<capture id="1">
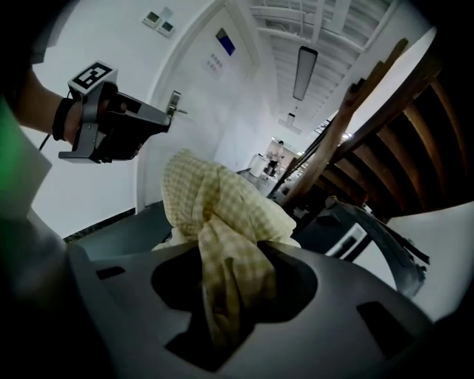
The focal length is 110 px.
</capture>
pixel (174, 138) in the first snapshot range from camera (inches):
35.3
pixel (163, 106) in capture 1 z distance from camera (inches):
24.8
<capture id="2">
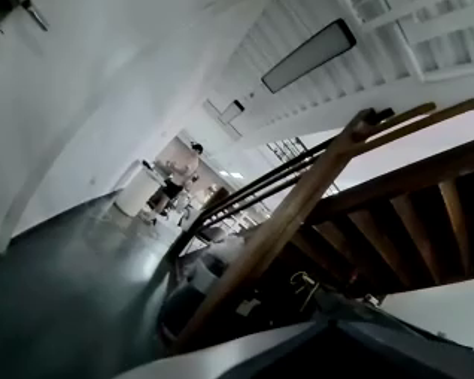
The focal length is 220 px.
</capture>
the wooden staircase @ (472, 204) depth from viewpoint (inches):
32.5
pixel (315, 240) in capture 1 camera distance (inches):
19.4
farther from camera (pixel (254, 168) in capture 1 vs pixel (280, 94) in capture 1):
pixel (254, 168) in capture 1
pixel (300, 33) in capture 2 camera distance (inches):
70.6
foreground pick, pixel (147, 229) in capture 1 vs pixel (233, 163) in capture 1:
pixel (147, 229) in capture 1
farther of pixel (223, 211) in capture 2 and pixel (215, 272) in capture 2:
pixel (223, 211) in capture 2
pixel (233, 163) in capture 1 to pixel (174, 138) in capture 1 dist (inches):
72.2
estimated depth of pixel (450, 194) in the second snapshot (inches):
32.0
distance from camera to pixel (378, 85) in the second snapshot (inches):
60.8
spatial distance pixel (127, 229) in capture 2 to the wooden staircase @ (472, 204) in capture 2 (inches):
147.3
